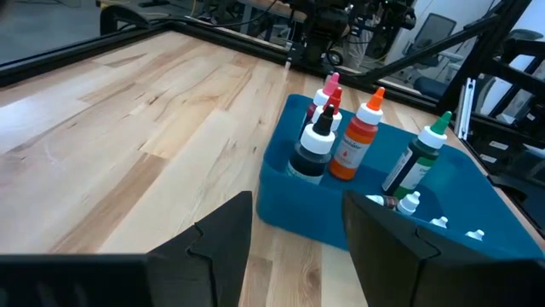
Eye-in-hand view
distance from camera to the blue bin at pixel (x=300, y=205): 243 mm
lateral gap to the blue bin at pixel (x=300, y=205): right: 12 mm
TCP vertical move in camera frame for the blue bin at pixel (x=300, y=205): down
